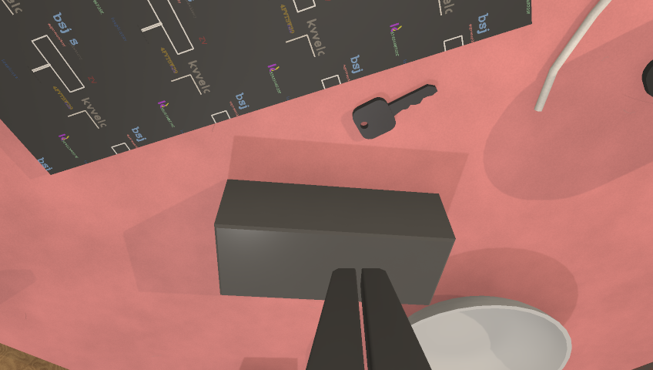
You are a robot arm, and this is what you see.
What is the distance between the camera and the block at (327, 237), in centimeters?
19.9 cm.
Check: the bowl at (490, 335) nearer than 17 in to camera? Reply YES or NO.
YES.
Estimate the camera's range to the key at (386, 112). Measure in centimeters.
19.8 cm.
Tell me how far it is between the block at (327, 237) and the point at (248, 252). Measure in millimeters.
40 mm.
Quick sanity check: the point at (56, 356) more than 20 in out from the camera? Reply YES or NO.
NO.
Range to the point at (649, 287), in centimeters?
28.6 cm.
